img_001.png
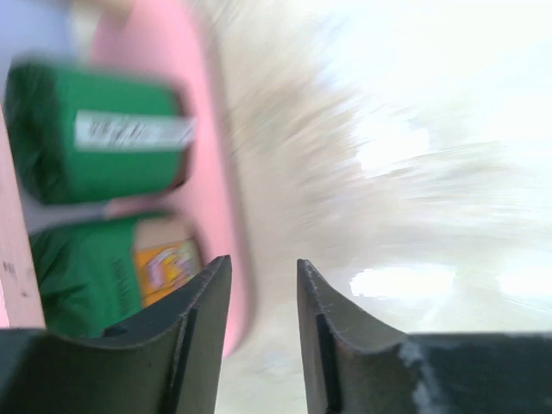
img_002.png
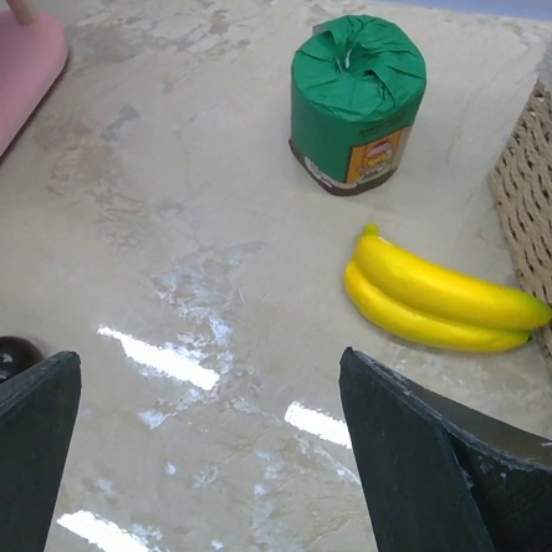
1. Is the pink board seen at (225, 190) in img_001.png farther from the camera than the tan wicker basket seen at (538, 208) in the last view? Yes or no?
No.
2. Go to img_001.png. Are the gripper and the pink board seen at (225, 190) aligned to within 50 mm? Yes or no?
No.
